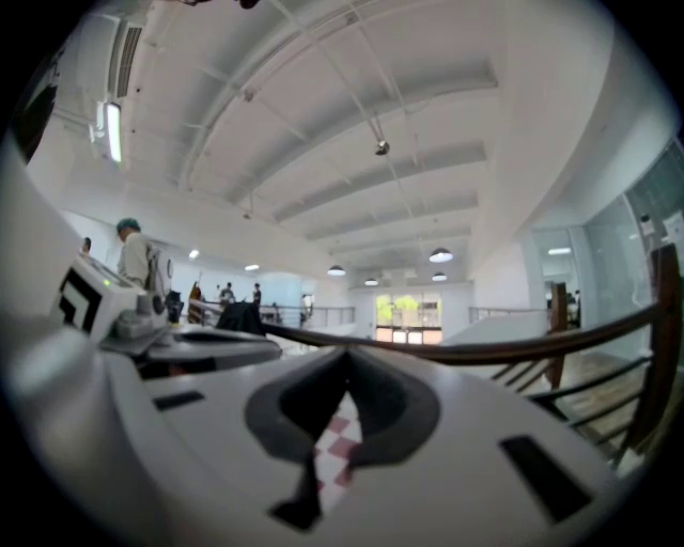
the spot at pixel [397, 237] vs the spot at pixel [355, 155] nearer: the spot at pixel [355, 155]
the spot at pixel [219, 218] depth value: 3.97 m
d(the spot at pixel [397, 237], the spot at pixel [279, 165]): 4.89 m
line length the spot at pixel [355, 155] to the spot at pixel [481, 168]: 2.87 m
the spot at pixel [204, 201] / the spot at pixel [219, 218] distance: 0.67 m
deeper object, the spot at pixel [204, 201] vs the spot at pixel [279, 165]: the spot at pixel [204, 201]
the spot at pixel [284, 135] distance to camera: 2.27 m
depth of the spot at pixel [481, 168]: 2.60 m
